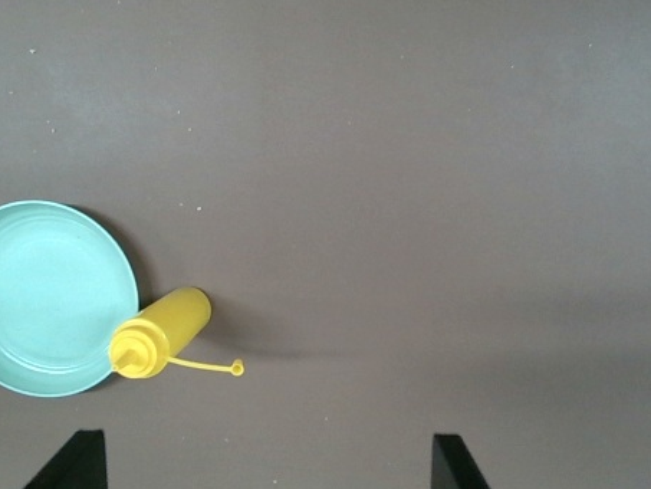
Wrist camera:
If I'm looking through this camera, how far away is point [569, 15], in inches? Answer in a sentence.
The distance from the camera to point [569, 15] is 20.2 inches.
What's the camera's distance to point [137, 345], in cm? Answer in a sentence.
From where the picture was taken, point [137, 345] is about 40.6 centimeters away.
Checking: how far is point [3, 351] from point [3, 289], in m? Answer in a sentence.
Point [3, 351] and point [3, 289] sit about 0.065 meters from each other.
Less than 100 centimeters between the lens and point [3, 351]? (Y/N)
Y
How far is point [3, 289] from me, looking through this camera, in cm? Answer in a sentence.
Looking through the camera, point [3, 289] is about 55.5 centimeters away.
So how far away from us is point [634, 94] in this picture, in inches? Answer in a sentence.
Looking through the camera, point [634, 94] is about 20.4 inches away.
